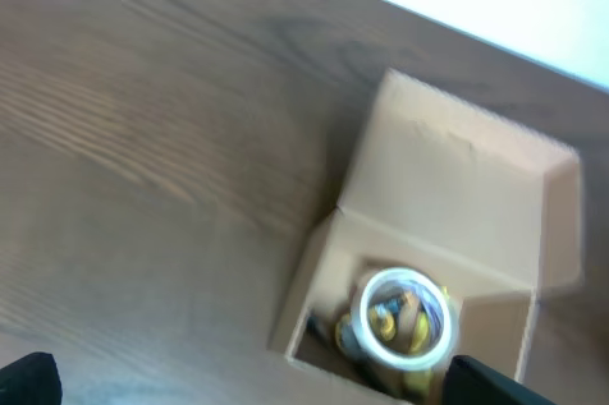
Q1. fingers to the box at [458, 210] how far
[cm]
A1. 34.1

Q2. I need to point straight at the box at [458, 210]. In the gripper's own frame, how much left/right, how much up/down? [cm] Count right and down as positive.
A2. [19.0, 7.6]

